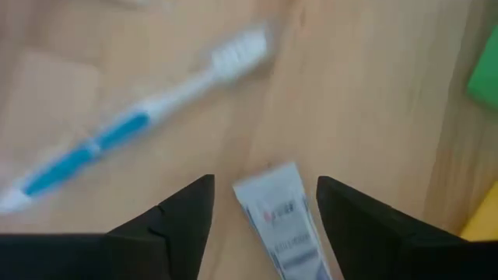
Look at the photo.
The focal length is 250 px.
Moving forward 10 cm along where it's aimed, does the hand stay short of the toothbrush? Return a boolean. false
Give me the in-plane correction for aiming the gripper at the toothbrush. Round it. left by 2 cm, up by 5 cm
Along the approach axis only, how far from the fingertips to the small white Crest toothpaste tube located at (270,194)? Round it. 2 cm
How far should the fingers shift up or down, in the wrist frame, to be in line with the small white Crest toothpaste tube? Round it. down by 2 cm
